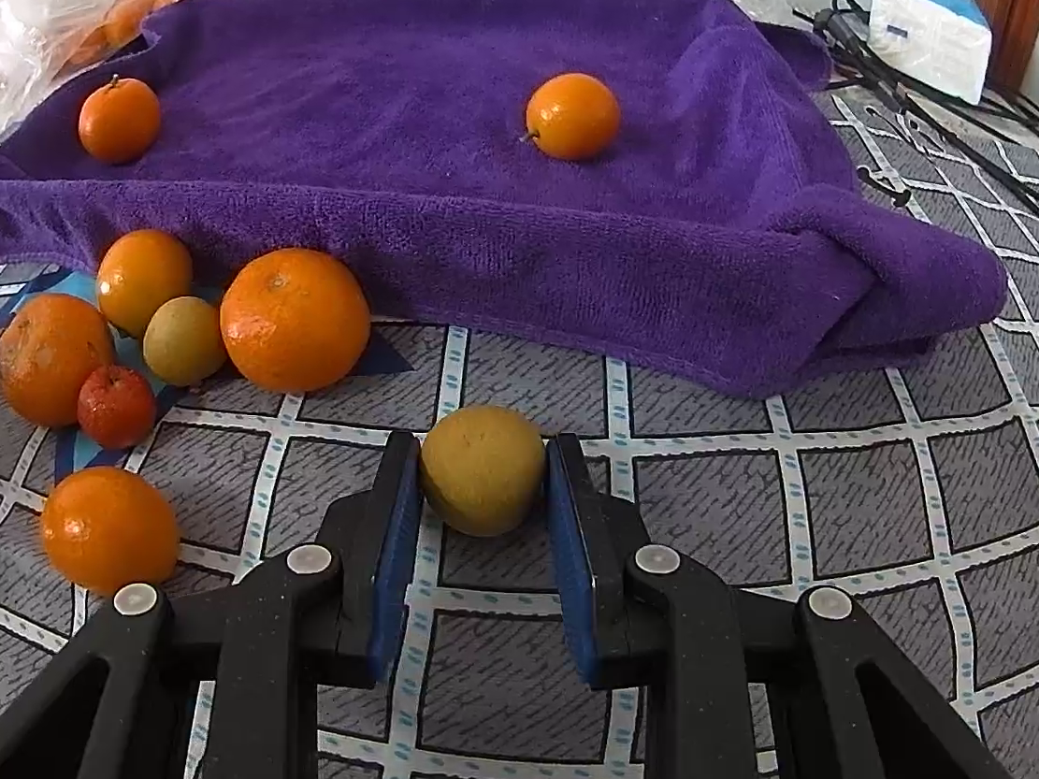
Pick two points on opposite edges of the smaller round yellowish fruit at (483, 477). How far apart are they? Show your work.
Real size ≈ 2.6 cm
Endpoints: (483, 406), (483, 536)
Size in the image = 536 - 406 = 130 px
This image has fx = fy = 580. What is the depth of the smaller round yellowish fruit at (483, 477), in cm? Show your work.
Depth = focal length * real size / size in the image = 580 * 2.6 / 130 = 11.6 cm
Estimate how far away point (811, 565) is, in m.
0.106
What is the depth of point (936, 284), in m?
0.111
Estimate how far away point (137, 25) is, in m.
0.360
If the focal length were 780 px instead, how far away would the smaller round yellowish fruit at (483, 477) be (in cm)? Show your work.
Depth = focal length * real size / size in the image = 780 * 2.6 / 130 = 15.6 cm
